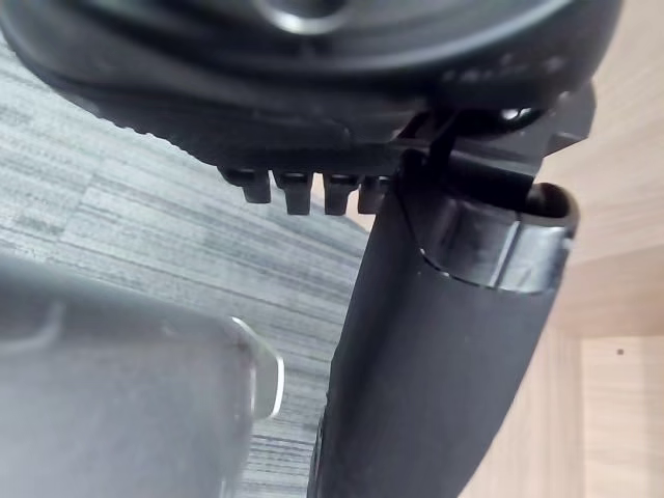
[INFO] foreground pick, the spot at pixel <214, 175> vs the spot at pixel <123, 332>: the spot at pixel <123, 332>
[INFO] the spot at pixel <645, 454> depth from viewpoint: 21 inches
[INFO] est. distance the spot at pixel <645, 454> to the spot at pixel <142, 153>: 38 inches
[INFO] depth at the spot at pixel <601, 135>: 10 inches
[INFO] the spot at pixel <167, 195> distance to camera: 18 inches
[INFO] measured depth of the spot at pixel <101, 130>: 17 inches
[INFO] depth of the spot at pixel <142, 153>: 18 inches
